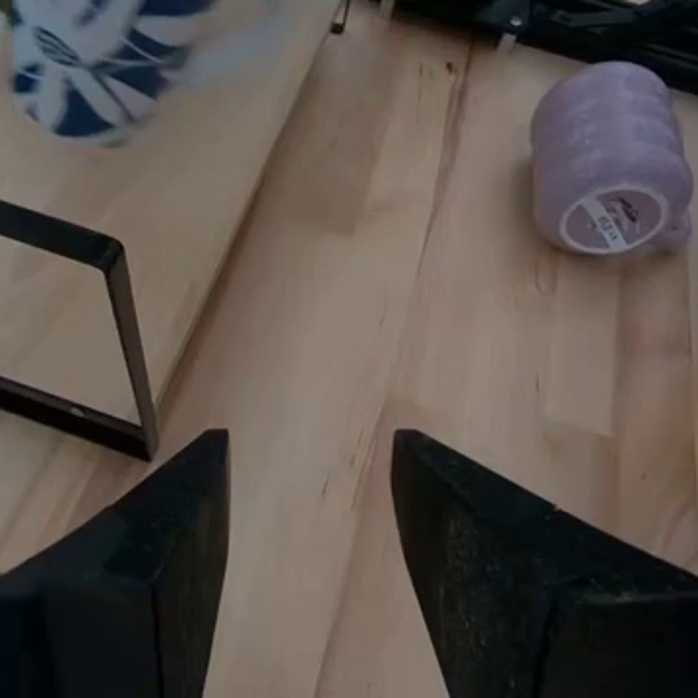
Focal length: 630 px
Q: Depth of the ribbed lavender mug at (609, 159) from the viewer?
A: 368 millimetres
